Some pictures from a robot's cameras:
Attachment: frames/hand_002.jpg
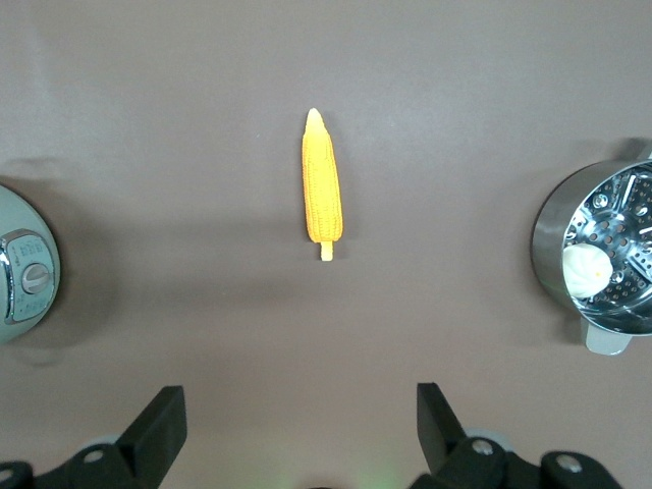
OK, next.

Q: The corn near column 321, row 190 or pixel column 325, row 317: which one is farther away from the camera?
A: Probably pixel column 325, row 317.
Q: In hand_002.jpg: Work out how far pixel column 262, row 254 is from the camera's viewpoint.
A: It's roughly 59.3 centimetres from the lens.
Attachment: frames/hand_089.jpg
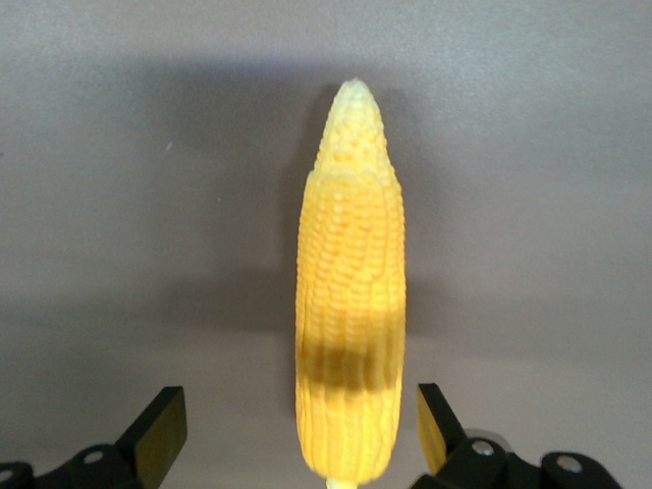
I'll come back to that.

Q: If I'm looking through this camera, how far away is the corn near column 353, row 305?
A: Looks like 15.0 centimetres.
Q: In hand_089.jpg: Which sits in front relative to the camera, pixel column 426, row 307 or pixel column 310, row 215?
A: Looks like pixel column 310, row 215.
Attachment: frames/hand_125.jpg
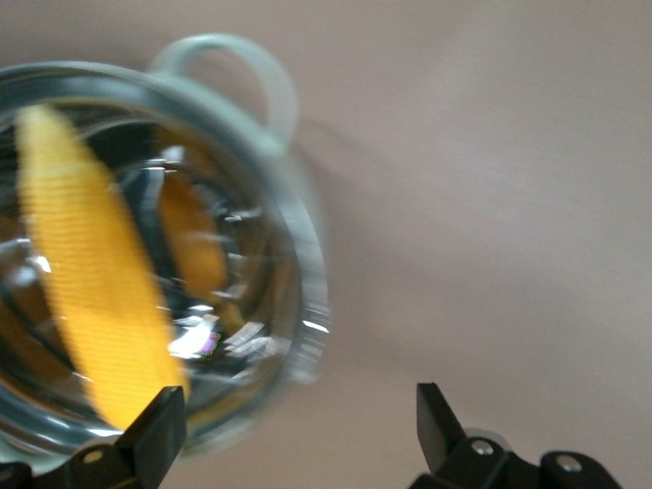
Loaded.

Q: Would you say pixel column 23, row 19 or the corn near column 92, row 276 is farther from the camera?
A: That would be pixel column 23, row 19.
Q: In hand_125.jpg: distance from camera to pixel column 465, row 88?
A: It's 31.7 centimetres away.
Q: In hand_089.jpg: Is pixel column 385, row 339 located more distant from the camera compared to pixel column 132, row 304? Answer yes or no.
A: no
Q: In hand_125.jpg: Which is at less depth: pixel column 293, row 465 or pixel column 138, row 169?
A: Pixel column 138, row 169 is closest.
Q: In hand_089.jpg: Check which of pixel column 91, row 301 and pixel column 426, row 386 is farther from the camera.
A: Pixel column 91, row 301 is further.
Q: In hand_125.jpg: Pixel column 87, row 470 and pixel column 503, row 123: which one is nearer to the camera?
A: Pixel column 87, row 470, it seems.
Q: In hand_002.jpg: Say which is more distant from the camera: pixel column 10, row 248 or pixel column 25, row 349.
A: Pixel column 25, row 349 is further away.
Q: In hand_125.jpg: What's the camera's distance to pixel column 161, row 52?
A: The depth is 30.5 centimetres.
